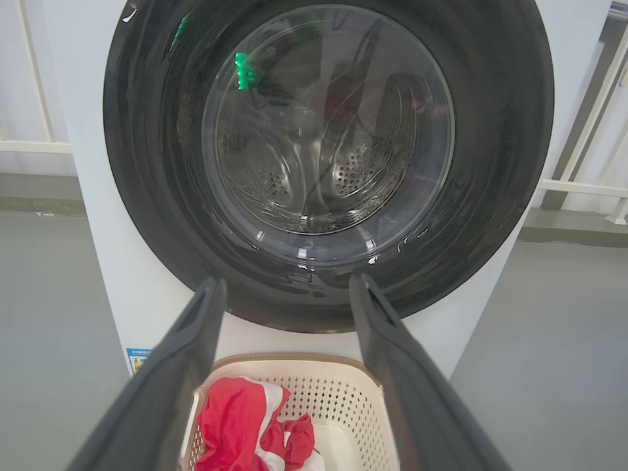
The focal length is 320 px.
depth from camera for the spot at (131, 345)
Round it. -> 0.48 metres.
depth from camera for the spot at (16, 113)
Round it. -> 0.91 metres.
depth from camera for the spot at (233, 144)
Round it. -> 0.37 metres.
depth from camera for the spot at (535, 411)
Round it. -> 0.63 metres.
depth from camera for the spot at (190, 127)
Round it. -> 0.33 metres.
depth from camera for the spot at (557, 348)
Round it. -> 0.78 metres.
